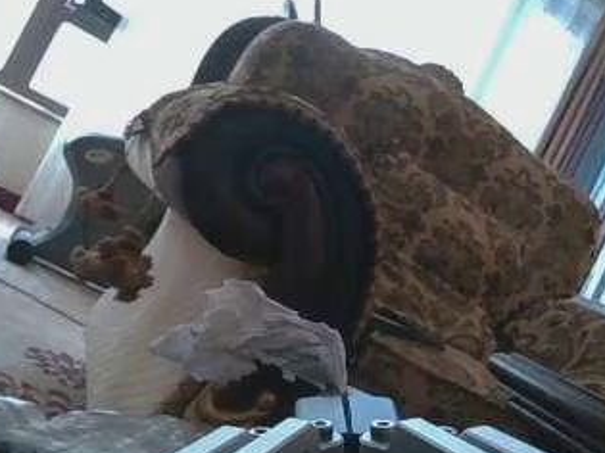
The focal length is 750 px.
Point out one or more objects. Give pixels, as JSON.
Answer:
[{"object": "crumpled tissue", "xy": [242, 329]}]

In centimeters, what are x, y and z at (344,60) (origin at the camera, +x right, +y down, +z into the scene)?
(9.0, -34.9, 159.0)

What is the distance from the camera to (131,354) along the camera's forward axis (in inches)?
47.68

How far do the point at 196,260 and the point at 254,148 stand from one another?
8.48 inches

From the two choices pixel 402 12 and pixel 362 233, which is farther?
pixel 402 12

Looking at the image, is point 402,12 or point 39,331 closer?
point 39,331

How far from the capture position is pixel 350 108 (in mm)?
1578

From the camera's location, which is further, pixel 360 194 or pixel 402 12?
pixel 402 12

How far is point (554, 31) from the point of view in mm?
3873

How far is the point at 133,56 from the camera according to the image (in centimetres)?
334.4

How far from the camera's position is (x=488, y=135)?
68.18 inches

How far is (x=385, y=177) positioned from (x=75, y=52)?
2.281 metres

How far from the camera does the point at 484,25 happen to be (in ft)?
12.434

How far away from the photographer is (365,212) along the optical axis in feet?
3.182

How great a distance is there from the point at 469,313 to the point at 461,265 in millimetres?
99

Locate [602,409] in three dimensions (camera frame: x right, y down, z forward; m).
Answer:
(0.199, 0.122, 0.496)

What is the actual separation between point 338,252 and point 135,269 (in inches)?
10.14

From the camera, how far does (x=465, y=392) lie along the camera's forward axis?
1.004m
